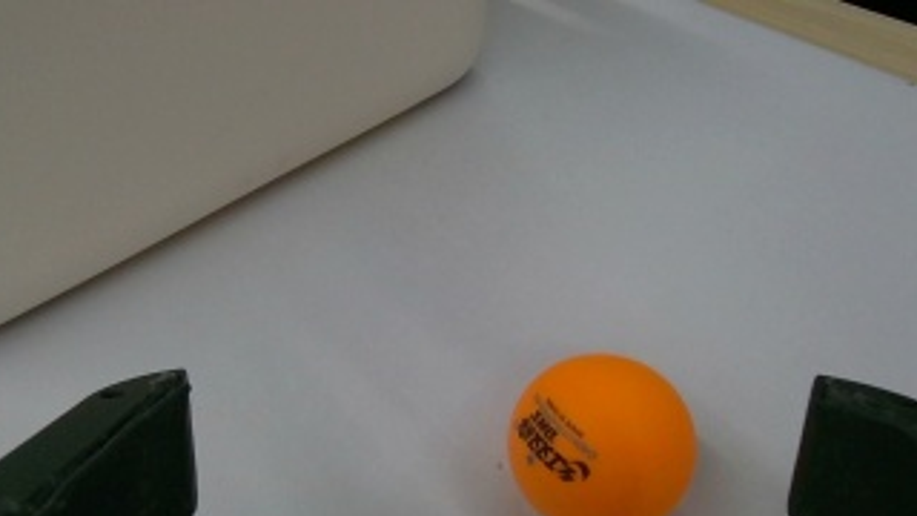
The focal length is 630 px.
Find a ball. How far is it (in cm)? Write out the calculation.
Position in the image: (606, 445)
Endpoints: (535, 379), (668, 512)
Apparent size = √((668 - 535)² + (512 - 379)²) = 188 px
Actual size ≈ 3.8 cm
Depth = focal length × actual size / apparent size = 630 × 3.8 / 188 = 12.7 cm
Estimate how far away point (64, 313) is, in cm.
19.5
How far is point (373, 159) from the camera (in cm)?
23.4
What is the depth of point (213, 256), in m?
0.21
